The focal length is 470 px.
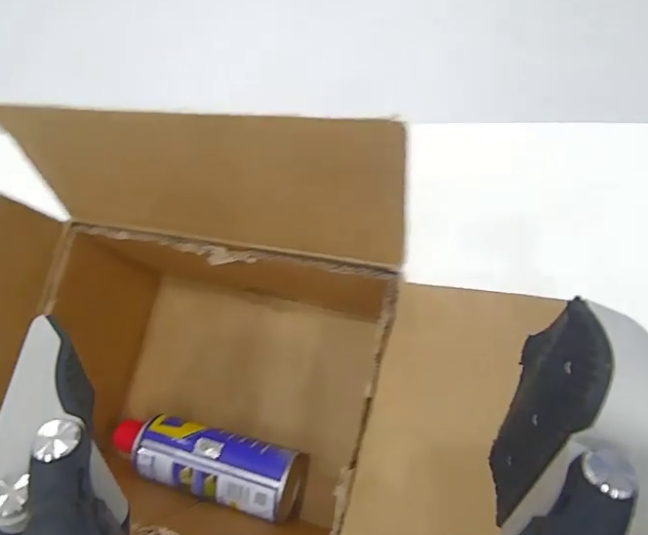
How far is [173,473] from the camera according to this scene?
42.9 cm

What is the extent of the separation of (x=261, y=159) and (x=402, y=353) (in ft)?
0.514

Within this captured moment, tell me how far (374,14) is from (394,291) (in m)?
1.290

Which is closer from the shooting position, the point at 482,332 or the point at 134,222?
the point at 482,332

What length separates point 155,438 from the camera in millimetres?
439

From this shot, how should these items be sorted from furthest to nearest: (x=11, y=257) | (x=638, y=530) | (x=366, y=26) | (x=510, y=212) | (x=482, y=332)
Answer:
(x=366, y=26) → (x=510, y=212) → (x=11, y=257) → (x=482, y=332) → (x=638, y=530)

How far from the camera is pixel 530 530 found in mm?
69

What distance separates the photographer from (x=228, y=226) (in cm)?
36.3

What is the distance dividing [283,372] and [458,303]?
248 mm

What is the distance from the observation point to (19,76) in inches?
63.97

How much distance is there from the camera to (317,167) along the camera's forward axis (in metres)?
0.278

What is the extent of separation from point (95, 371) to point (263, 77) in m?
1.131

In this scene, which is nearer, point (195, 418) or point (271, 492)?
point (271, 492)

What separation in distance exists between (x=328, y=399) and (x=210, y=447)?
0.125 metres

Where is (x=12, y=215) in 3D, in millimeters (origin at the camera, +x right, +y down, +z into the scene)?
(-255, -43, 364)

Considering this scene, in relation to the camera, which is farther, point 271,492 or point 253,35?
point 253,35

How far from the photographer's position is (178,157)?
0.312 metres

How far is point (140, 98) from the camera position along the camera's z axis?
1468 mm

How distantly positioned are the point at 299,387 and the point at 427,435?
0.221 metres

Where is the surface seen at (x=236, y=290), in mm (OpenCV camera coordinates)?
(-105, 26, 530)

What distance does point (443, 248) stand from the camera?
502mm

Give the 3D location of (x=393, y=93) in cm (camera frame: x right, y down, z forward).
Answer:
(17.5, -46.6, 127.8)

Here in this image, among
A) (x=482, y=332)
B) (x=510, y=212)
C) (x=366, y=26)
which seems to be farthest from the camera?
(x=366, y=26)
